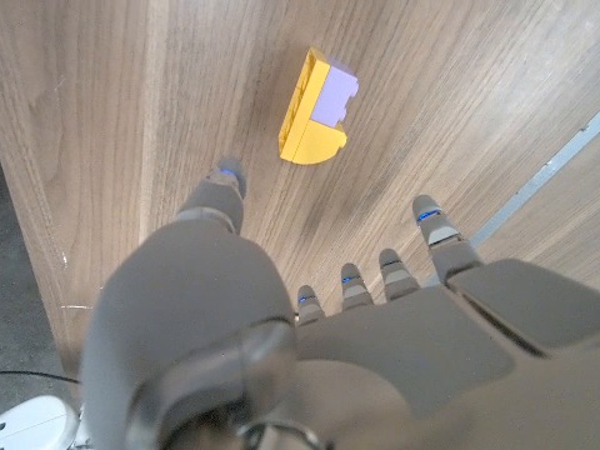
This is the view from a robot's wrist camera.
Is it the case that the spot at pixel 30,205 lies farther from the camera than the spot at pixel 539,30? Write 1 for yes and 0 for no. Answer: 1
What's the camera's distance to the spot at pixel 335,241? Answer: 0.311 m
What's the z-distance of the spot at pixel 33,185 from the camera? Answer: 0.233 m
